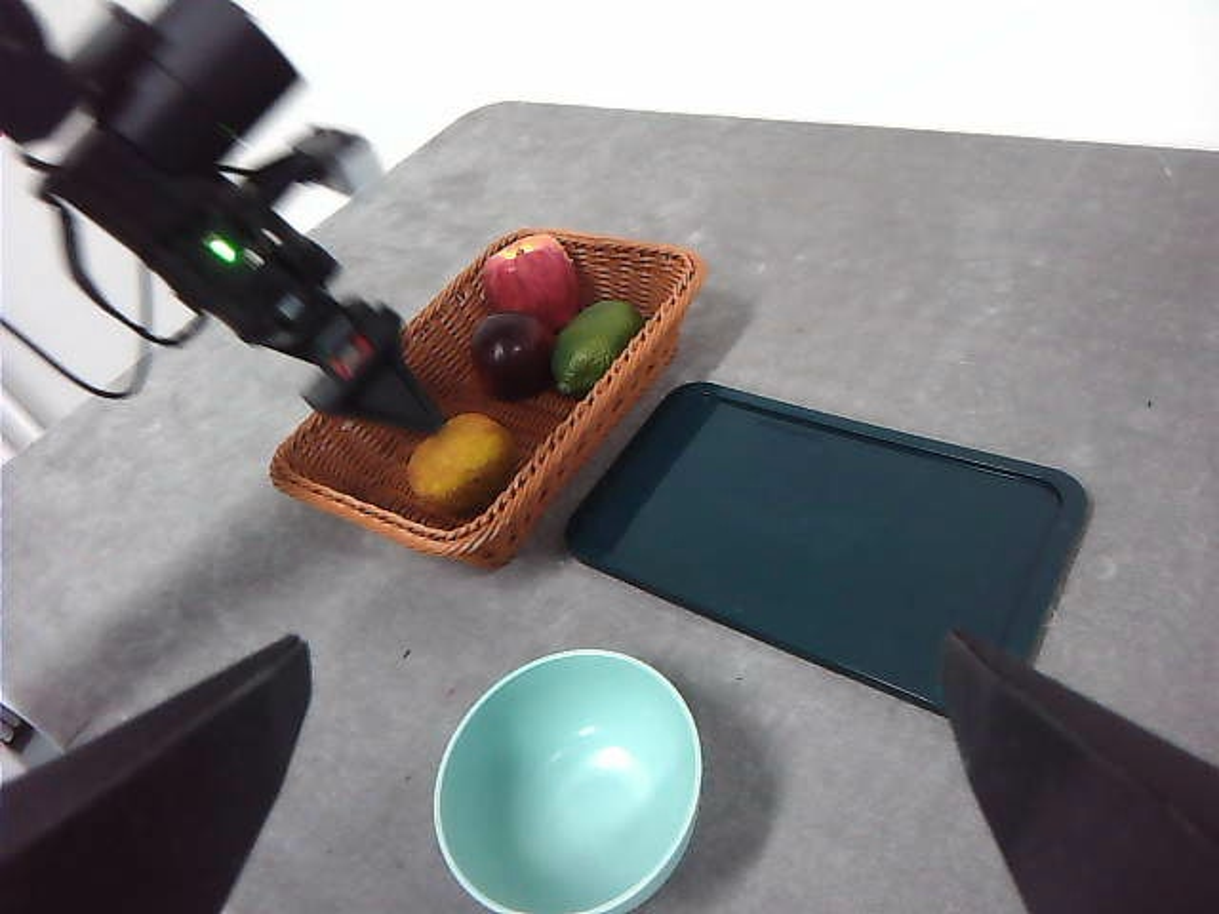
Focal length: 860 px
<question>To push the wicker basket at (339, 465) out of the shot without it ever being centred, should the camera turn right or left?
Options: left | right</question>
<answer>right</answer>
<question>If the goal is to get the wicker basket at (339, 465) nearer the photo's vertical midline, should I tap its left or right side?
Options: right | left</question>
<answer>left</answer>
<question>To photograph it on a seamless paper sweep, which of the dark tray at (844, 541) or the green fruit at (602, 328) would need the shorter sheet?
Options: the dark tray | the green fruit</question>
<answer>the green fruit</answer>
